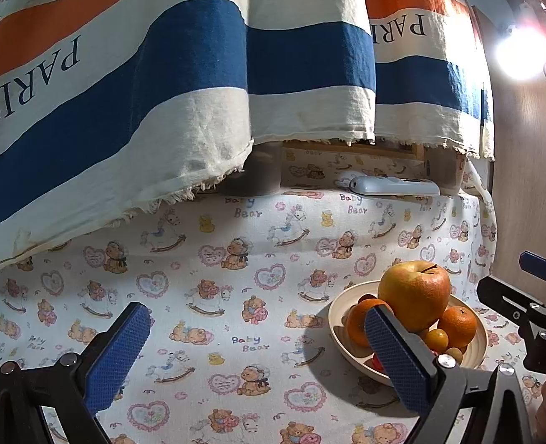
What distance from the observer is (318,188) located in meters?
0.339

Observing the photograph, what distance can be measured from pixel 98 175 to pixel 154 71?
89mm

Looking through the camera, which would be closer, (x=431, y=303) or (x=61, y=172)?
(x=61, y=172)

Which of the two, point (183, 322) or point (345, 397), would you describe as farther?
point (183, 322)

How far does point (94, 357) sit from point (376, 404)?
0.697ft

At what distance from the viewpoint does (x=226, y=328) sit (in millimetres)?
269

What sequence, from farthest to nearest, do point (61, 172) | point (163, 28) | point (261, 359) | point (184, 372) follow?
point (261, 359) > point (184, 372) > point (61, 172) > point (163, 28)

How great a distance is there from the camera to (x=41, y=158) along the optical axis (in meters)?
0.147

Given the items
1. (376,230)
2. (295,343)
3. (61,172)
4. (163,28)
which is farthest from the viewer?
(376,230)

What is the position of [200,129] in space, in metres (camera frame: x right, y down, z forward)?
(-0.041, -0.053, 0.136)

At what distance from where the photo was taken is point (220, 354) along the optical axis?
9.11 inches

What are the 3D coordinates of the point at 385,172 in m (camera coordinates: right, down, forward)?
(0.211, -0.093, 0.441)

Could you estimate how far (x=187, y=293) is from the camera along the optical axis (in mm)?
265

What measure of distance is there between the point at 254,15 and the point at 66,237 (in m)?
0.264

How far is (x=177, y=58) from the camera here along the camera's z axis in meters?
0.125

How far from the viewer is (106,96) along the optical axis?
0.152 m

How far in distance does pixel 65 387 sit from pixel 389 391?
9.33 inches

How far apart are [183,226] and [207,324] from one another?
115 millimetres

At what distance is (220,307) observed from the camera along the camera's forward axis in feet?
0.910

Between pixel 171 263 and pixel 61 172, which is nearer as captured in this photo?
pixel 61 172

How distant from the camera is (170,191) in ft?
0.469

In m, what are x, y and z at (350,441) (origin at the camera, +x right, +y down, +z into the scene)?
(0.062, 0.161, 0.132)

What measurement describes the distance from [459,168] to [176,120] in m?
0.451
